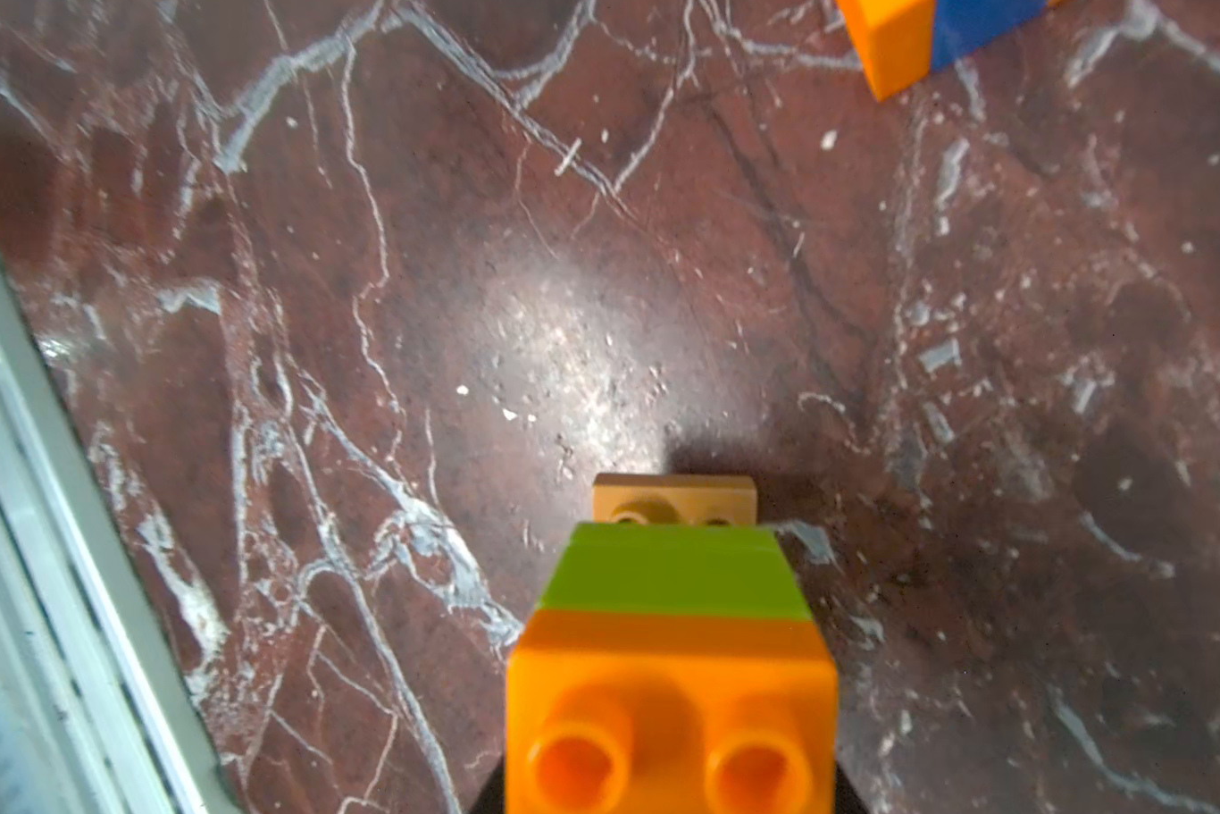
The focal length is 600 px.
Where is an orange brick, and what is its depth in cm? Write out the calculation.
Pixel: (673, 720)
Edge pixels: (505, 769), (833, 773)
Size in the image = √((833 − 505)² + (773 − 769)²) = 328 px
Physical size ≈ 3.2 cm
Depth = focal length × physical size / size in the image = 600 × 3.2 / 328 = 5.9 cm
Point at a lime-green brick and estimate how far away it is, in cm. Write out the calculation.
Pixel: (662, 553)
Edge pixels: (558, 564), (793, 574)
Size in the image = √((793 − 558)² + (574 − 564)²) = 235 px
Physical size ≈ 3.0 cm
Depth = focal length × physical size / size in the image = 600 × 3.0 / 235 = 7.7 cm
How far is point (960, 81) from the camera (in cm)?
10.9
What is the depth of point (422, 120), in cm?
15.5
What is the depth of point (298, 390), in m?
0.179
